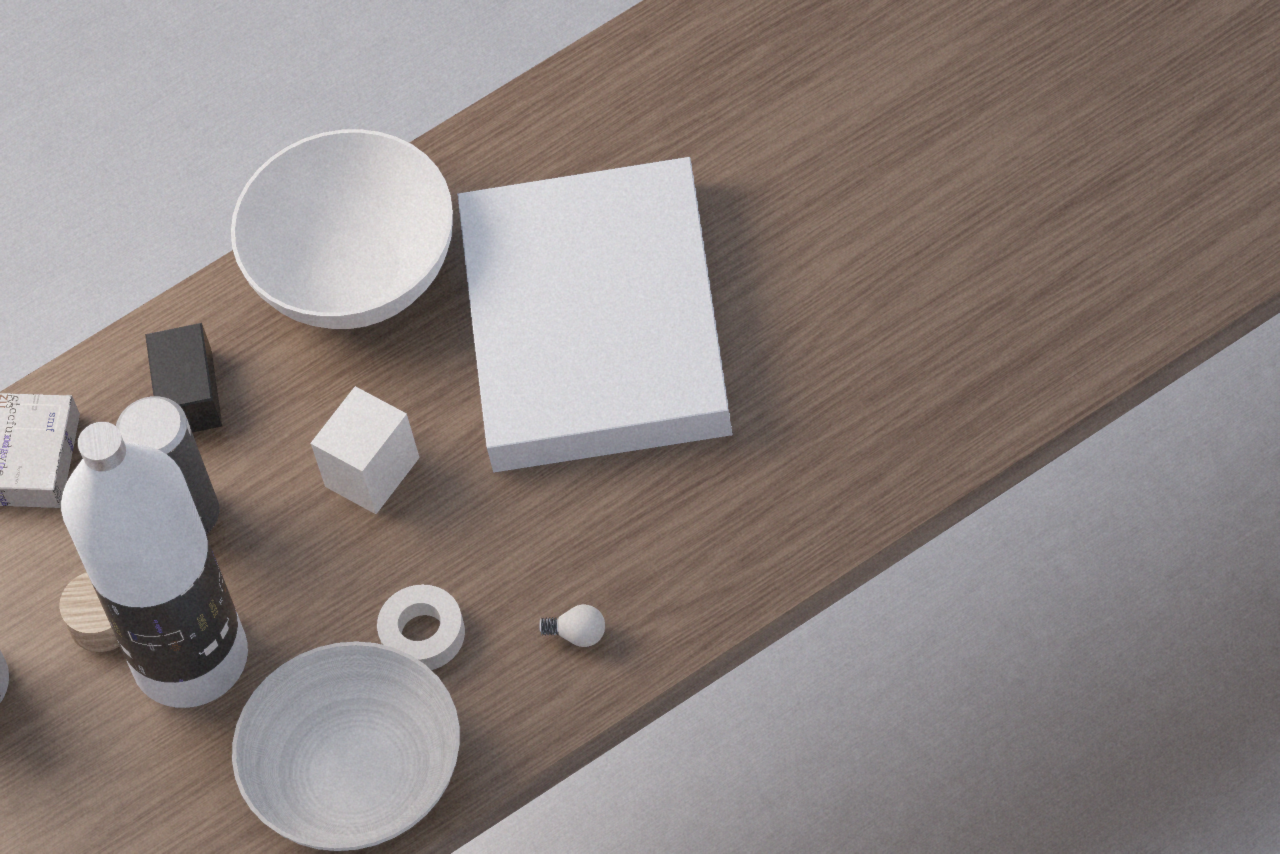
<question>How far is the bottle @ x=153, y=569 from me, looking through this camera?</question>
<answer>9.8 feet.</answer>
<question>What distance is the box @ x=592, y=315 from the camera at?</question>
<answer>10.6 feet.</answer>
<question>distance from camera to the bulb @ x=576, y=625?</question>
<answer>10.2 feet.</answer>
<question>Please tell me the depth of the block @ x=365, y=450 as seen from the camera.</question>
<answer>10.4 feet.</answer>
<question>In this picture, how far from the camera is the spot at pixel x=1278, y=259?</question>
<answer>10.6 feet.</answer>
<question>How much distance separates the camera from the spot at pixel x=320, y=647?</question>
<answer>10.2 feet.</answer>
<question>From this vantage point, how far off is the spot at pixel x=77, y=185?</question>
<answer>13.8 feet.</answer>
